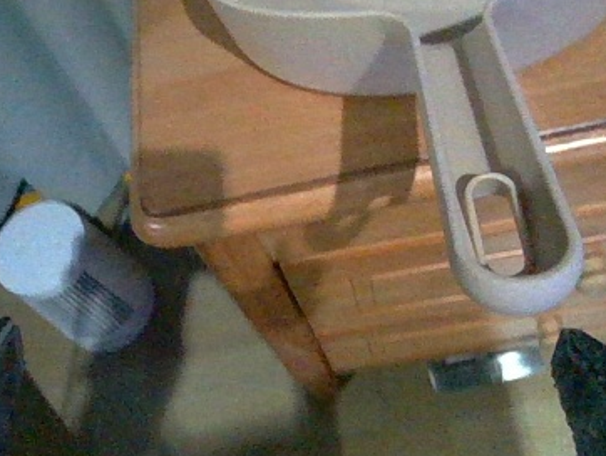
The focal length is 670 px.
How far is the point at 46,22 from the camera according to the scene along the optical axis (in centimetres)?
55.8

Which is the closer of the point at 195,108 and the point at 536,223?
the point at 536,223

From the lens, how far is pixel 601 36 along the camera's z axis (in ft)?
1.042

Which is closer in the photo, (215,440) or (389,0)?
(389,0)

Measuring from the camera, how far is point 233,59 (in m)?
0.347

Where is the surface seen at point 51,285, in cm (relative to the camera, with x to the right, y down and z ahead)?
(-26.4, 6.1, 67.8)

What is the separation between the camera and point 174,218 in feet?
1.029

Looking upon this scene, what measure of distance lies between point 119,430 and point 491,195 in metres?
0.672

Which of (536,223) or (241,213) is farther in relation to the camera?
(241,213)

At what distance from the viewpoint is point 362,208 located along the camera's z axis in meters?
0.312

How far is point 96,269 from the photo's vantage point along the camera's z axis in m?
0.719

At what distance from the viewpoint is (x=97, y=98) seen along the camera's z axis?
0.635 metres

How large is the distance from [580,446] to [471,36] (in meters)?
0.187

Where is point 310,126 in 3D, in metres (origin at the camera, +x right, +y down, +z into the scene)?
(0.003, -0.048, 0.320)

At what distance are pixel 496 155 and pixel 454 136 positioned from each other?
17mm

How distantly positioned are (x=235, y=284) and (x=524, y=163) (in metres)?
0.235

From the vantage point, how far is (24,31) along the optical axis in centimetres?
59.1

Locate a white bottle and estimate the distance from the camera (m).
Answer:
(69, 275), 0.687 m
